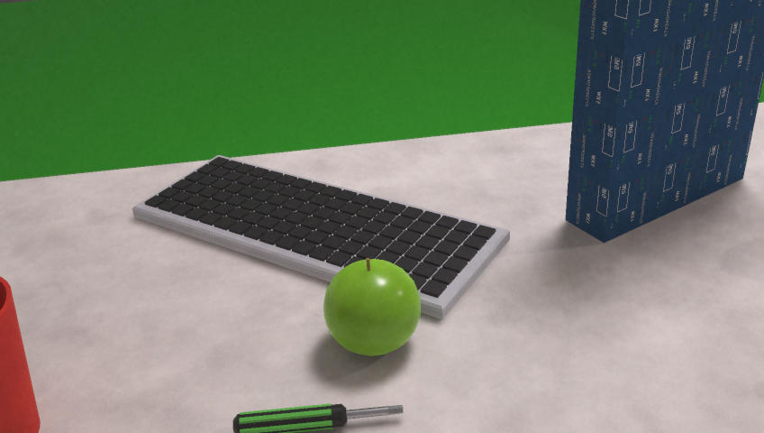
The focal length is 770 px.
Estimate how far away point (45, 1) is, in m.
4.880
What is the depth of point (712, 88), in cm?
69.1
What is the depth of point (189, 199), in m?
0.786
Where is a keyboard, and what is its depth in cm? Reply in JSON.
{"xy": [325, 227], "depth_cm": 72.3}
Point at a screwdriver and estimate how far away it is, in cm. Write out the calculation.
Position in the image: (304, 418)
Edges: (232, 425), (403, 409)
Apparent size = √((403 − 232)² + (425 − 409)²) = 172 px
True size ≈ 11.6 cm
Distance = focal length × true size / apparent size = 770 × 11.6 / 172 = 51.9 cm
